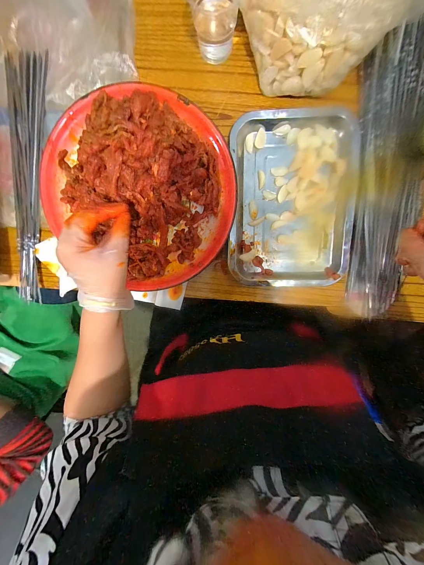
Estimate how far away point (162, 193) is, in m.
0.282
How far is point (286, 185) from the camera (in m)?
0.324
